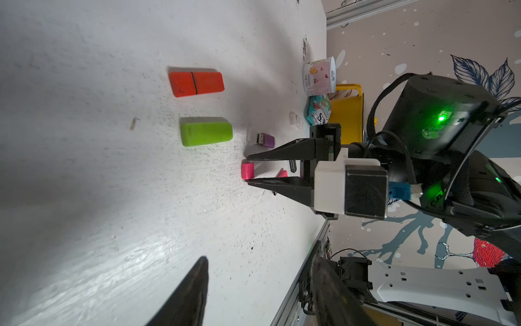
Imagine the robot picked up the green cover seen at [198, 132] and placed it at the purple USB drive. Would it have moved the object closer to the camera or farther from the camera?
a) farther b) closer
a) farther
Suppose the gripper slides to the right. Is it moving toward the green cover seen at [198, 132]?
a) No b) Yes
a) No
